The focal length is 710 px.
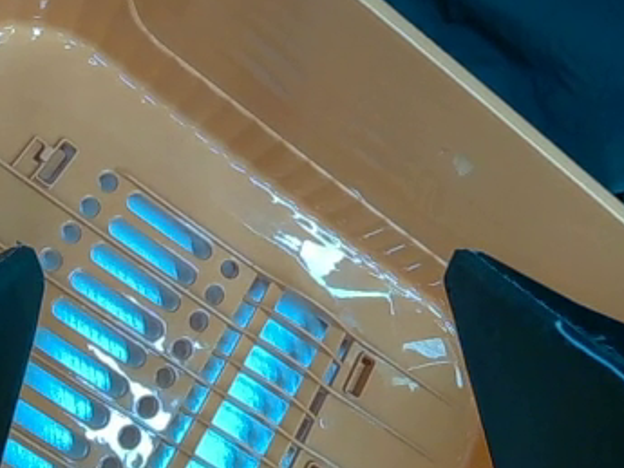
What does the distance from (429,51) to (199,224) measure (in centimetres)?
16.0

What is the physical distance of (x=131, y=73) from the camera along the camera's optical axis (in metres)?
0.35

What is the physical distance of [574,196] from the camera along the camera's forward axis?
28.6cm

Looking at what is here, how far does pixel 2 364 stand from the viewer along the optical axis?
0.405 ft

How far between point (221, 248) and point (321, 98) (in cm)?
10.5

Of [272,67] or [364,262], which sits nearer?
[272,67]

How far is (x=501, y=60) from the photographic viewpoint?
1.473 feet

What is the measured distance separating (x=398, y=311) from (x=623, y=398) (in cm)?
32.2

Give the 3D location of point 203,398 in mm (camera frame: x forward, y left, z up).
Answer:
(353, 54, -81)

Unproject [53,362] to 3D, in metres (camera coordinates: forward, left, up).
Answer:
(0.324, 0.120, -0.060)

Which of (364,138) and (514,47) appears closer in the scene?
(364,138)

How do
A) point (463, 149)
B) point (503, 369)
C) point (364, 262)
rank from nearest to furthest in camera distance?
point (503, 369)
point (463, 149)
point (364, 262)

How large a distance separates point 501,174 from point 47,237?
208mm

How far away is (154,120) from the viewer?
358 millimetres

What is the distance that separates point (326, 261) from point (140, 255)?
0.10m

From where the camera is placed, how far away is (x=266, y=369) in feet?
1.21

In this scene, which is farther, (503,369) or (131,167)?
(131,167)

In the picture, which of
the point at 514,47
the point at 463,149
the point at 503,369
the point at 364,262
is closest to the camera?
the point at 503,369

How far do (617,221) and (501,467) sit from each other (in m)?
0.19

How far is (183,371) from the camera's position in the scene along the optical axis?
0.35m

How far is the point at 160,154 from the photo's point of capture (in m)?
0.36

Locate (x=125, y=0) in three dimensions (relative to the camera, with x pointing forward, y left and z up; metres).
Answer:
(0.302, 0.083, 0.104)

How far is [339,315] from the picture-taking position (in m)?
0.39
